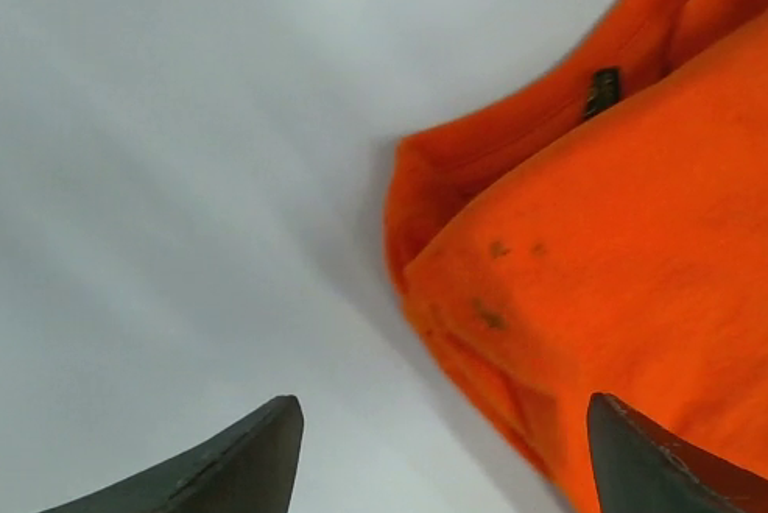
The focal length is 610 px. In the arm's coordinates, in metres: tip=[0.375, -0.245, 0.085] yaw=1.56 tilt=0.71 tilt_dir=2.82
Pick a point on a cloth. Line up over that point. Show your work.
Cloth: pixel (712, 251)
Spot straight below the gripper: (387, 340)
Offset right in the picture ≈ 0.115 m
Offset up in the picture ≈ 0.029 m
Picture right, in the arm's axes = (cos(yaw), sin(yaw)) = (cos(1.56), sin(1.56)) = (0.011, 1.000)
Picture up, in the arm's axes = (-sin(yaw), cos(yaw)) = (-1.000, 0.011)
Move = offset right × picture right + offset up × picture up = 0.115 × (0.011, 1.000) + 0.029 × (-1.000, 0.011) = (-0.028, 0.115) m
Target = tip + move = (0.375, -0.245) + (-0.028, 0.115) = (0.347, -0.130) m
Distance to move = √((-0.028)² + 0.115²) = 0.118 m
Lined up before moving (within 0.02 m)? 0.118 ≥ 0.02, so no
